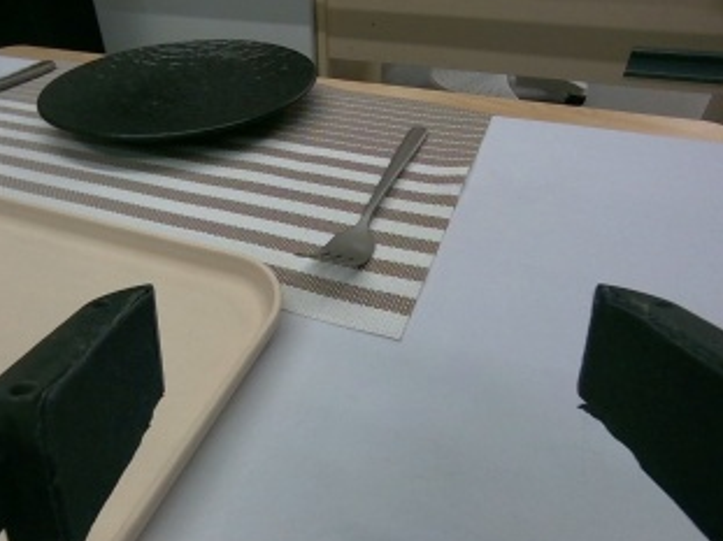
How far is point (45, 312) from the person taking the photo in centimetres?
21.0

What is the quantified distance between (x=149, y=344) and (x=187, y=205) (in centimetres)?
21.1

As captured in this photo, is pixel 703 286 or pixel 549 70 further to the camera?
pixel 549 70

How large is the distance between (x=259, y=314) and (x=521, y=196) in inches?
6.66

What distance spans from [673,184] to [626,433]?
10.55 inches

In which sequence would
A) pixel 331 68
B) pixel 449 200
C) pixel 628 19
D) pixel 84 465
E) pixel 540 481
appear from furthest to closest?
1. pixel 331 68
2. pixel 628 19
3. pixel 449 200
4. pixel 540 481
5. pixel 84 465

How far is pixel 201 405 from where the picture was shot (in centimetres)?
17.6

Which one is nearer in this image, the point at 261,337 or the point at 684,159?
the point at 261,337

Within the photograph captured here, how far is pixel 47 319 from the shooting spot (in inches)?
8.12

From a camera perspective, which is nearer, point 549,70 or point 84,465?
point 84,465

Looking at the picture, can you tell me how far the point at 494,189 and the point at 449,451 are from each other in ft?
0.577

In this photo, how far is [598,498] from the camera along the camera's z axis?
15.8 cm

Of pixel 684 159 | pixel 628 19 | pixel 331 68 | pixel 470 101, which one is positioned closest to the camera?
pixel 684 159

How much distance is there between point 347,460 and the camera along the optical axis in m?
0.164

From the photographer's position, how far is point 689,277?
0.794 ft

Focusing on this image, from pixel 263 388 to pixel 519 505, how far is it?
3.67 inches

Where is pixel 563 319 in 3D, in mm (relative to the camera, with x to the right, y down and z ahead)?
(84, 21, 218)

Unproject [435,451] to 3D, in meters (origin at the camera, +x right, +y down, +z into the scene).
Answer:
(0.024, 0.060, 0.168)

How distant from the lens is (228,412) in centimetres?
17.7

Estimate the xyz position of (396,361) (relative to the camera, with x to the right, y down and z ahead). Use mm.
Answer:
(13, 35, 198)

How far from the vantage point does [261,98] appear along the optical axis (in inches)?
14.64

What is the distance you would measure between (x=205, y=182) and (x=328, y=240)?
0.318 feet

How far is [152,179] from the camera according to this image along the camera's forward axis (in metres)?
0.302
